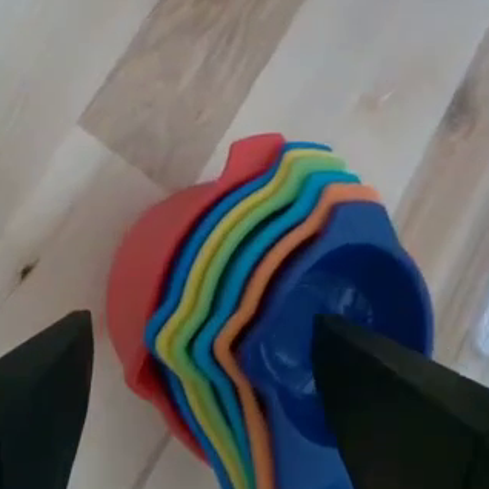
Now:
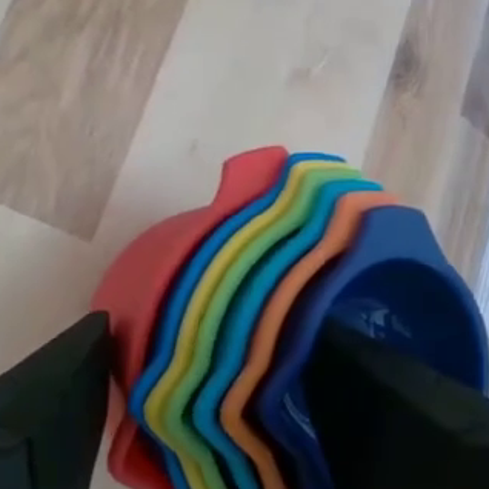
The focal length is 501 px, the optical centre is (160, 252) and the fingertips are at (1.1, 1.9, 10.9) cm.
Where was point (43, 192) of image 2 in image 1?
[154, 155]
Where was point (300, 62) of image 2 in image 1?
[370, 91]
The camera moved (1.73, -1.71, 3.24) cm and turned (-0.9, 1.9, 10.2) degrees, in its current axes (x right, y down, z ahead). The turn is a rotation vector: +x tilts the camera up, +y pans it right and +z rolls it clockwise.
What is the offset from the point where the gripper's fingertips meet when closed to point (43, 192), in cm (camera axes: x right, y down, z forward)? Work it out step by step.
Same point in image 1: (154, 155)
Lens distortion: small
Corrected for the turn = (154, 155) rotated by (0.9, -1.9, -10.2) degrees = (120, 151)
Shift in x = 120 - 43 = 77 px
Pixels from centre = 120 - 160 = -40 px
Depth = (focal length * move right - pixels from centre * move ahead) / shift = (501 * 1.73 - (-40) * 3.24) / 77 = (866.73 - (-129.6)) / 77 = 996.33 / 77 = 12.9 cm
Right of the camera = (x - centre x) * depth / focal length = (43 - 160) * 12.9 / 501 = -3.0 cm
Down from the camera = (y - centre y) * depth / focal length = (192 - 252) * 12.9 / 501 = -1.5 cm
From the fingertips = (right, down, depth) - fingertips = (-3.0, -1.5, 12.9) - (1.1, 1.9, 10.9) = (-4.1, -3.4, 2.0) cm
Between the fingers? no
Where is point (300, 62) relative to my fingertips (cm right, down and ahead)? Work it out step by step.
Same point in image 1: (370, 91)
Lens distortion: small
Corrected for the turn = (370, 91) rotated by (0.9, -1.9, -10.2) degrees = (320, 51)
Shift in x = 320 - 300 = 20 px
Pixels from centre = 320 - 160 = 160 px
Depth = (focal length * move right - pixels from centre * move ahead) / shift = (501 * 1.73 - 160 * 3.24) / 20 = (866.73 - 518.4) / 20 = 348.33 / 20 = 17.4 cm
Right of the camera = (x - centre x) * depth / focal length = (300 - 160) * 17.4 / 501 = 4.9 cm
Down from the camera = (y - centre y) * depth / focal length = (62 - 252) * 17.4 / 501 = -6.6 cm
From the fingertips = (right, down, depth) - fingertips = (4.9, -6.6, 17.4) - (1.1, 1.9, 10.9) = (3.8, -8.5, 6.5) cm
Between the fingers? no
